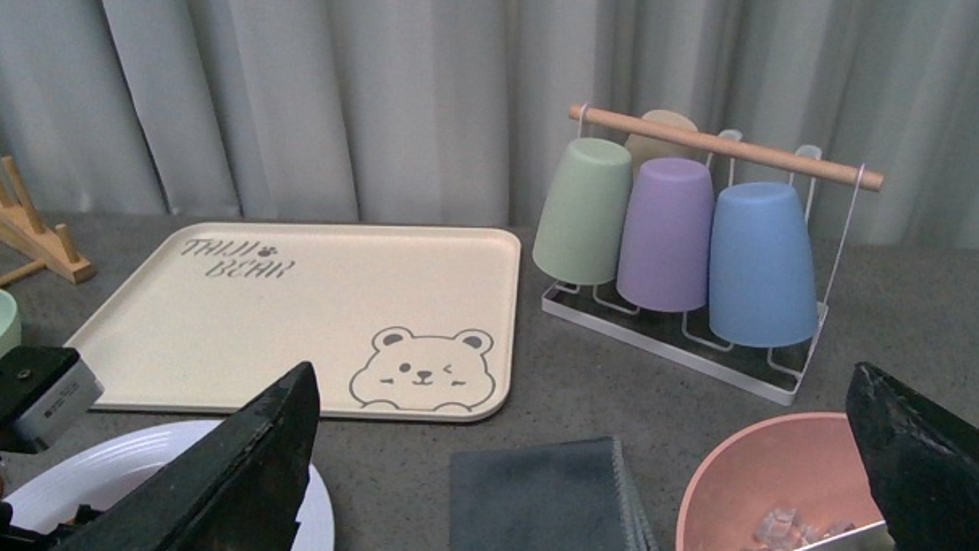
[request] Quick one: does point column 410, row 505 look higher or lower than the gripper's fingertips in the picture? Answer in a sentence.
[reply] Point column 410, row 505 is lower in the picture.
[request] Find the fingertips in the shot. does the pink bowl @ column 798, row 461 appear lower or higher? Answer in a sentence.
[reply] The pink bowl @ column 798, row 461 is lower in the shot.
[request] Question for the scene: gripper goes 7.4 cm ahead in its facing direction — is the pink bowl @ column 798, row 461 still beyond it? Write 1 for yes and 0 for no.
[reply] 1
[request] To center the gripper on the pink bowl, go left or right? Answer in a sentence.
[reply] With the gripper as reference, the pink bowl sits to the right.
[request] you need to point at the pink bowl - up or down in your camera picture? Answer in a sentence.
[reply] In image space, the end effector points at the pink bowl after moving down.
